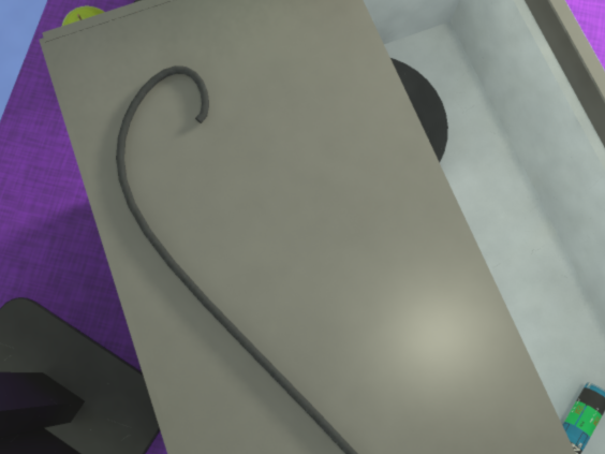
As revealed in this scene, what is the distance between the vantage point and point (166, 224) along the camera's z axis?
0.38m

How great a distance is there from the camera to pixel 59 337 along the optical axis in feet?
2.10

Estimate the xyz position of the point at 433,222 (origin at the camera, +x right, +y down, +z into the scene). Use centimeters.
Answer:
(8.4, -0.3, 38.0)

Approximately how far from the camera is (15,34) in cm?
147.6

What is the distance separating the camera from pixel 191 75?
1.308 ft

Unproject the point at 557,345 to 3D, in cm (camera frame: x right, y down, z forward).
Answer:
(21.3, 9.9, 50.0)

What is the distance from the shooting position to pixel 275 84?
0.40 meters

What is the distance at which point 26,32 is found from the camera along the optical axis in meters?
1.48

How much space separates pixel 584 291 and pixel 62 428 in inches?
20.59

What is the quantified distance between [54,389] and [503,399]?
44.2cm

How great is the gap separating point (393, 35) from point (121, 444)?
0.49m

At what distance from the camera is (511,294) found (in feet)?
1.67

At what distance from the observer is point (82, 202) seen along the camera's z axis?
68.6 cm

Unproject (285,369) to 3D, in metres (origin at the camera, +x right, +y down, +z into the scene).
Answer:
(-0.010, 0.085, 0.357)

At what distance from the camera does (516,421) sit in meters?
0.35
